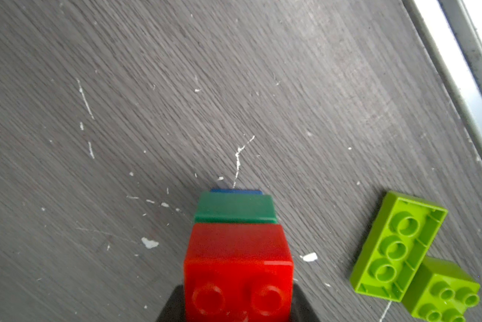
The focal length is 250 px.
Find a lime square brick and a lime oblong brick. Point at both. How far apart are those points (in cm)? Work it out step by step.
Lime square brick: pixel (443, 290), depth ≈ 14.8 cm
Lime oblong brick: pixel (408, 220), depth ≈ 15.3 cm
Difference in the image plane ≈ 4.1 cm
Depth difference = 15.3 - 14.8 = 0.5 cm
Distance = √(difference in the image plane² + depth difference²) = √(4.1² + 0.5²) = 4.1 cm
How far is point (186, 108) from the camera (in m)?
0.140
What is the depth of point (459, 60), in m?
0.135
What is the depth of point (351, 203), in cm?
15.7
